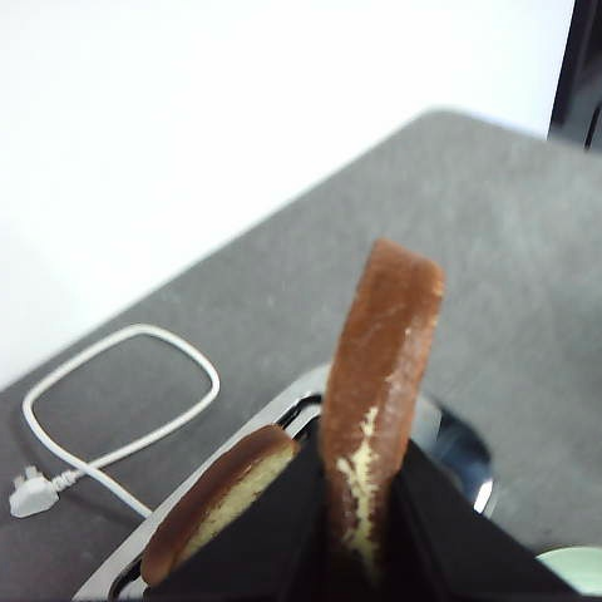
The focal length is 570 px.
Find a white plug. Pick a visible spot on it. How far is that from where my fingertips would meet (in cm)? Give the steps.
Where the fingertips would meet: at (365, 438), depth ≈ 12.3 cm
White plug: at (34, 494), depth ≈ 50.5 cm
Forward = object depth - fingertip depth = 50.5 - 12.3 = 38.2 cm
Right of the fingertips ≈ -28.8 cm
Down from the fingertips ≈ 14.1 cm
Total distance = sqrt(forward^2 + right^2 + down^2) = sqrt(38.2^2 + (-28.8)^2 + 14.1^2) = 49.9 cm
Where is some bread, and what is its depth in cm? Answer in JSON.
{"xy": [230, 485], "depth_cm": 29.0}
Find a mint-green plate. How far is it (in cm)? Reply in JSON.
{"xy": [597, 571], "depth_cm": 46.7}
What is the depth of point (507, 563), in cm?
7.2
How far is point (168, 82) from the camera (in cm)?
62.5
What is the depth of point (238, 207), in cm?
79.5
